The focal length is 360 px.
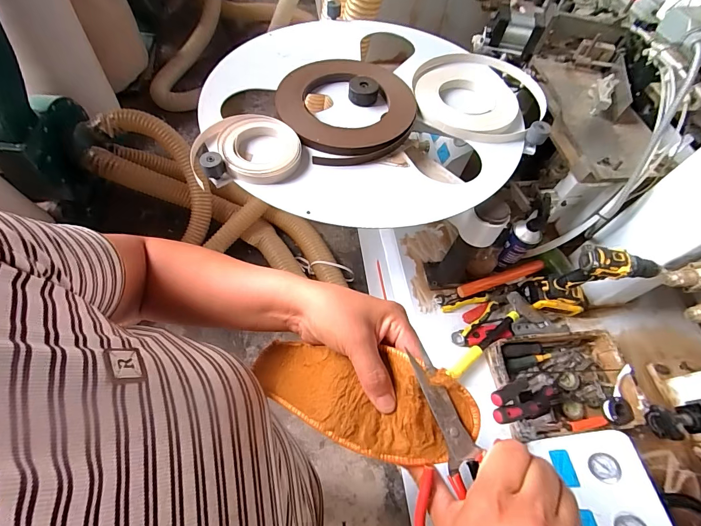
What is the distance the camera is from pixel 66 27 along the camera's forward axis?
139.3 cm

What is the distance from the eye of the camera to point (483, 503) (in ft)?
0.777

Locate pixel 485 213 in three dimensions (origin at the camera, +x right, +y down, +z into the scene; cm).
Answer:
(27.5, -10.1, 73.7)

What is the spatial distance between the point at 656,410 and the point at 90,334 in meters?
0.959

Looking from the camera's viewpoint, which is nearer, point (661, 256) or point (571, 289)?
point (661, 256)

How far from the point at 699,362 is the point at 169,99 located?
8.255 feet

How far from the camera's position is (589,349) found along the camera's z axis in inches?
36.92

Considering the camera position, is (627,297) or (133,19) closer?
(627,297)

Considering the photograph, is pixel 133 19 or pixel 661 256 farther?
pixel 133 19

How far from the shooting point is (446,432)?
0.914 ft

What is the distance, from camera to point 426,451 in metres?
0.281

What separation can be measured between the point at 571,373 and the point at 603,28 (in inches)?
35.13

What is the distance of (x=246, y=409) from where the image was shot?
0.966 feet

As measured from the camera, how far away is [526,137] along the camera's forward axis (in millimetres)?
795

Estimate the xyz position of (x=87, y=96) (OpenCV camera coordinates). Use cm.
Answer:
(-126.6, -80.0, 162.1)

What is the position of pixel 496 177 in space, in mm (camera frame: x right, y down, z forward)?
(301, -177, 746)

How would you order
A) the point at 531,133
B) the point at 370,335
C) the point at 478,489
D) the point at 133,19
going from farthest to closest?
the point at 133,19 → the point at 531,133 → the point at 370,335 → the point at 478,489

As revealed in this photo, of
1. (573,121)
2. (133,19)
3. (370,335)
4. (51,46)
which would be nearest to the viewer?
(370,335)

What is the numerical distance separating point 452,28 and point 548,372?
1400 mm

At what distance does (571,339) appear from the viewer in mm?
934

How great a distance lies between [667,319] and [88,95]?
2397 mm

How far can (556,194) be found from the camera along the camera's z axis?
95.3 cm

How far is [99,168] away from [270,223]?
739mm
